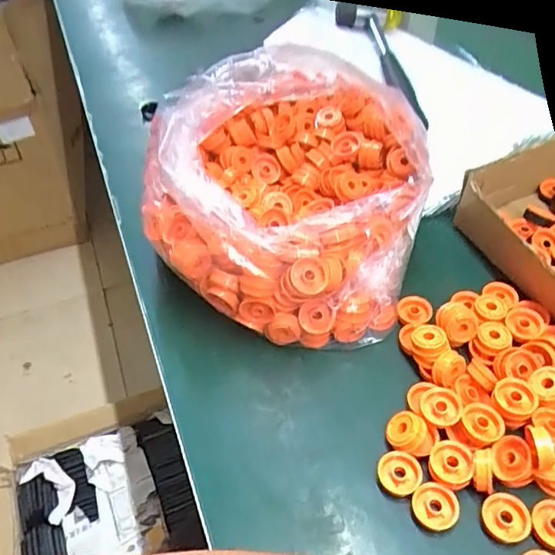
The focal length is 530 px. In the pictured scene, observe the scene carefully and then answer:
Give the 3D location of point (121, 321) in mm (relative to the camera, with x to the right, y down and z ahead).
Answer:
(-410, 116, 1408)

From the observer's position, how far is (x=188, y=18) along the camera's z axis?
75.0 cm

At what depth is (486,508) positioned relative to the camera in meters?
0.31

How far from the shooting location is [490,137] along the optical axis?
59.5 centimetres

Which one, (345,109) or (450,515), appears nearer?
(450,515)

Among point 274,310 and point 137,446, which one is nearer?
point 274,310

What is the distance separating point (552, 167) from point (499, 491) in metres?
0.29

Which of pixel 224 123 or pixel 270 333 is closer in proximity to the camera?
pixel 270 333

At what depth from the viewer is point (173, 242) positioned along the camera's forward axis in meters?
0.38

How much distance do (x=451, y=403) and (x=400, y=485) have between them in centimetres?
6.2

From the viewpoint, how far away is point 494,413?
332 mm

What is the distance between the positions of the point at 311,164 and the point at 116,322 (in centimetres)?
106.4

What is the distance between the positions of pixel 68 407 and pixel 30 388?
0.10 m

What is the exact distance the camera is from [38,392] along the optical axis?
1316mm

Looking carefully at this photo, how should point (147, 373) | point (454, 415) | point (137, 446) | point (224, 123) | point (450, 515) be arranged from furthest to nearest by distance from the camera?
point (147, 373) → point (137, 446) → point (224, 123) → point (454, 415) → point (450, 515)

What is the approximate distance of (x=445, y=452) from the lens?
1.059 feet

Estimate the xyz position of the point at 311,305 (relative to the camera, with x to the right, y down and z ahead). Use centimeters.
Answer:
(2.4, 1.9, 36.8)

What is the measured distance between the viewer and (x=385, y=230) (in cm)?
38.6

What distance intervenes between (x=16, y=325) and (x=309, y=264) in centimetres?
127.3

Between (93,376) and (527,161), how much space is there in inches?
44.21

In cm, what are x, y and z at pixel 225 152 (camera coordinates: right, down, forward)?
(-4.6, -11.0, 47.0)

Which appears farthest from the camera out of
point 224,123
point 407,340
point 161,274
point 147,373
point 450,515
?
point 147,373

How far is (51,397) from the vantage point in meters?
1.31
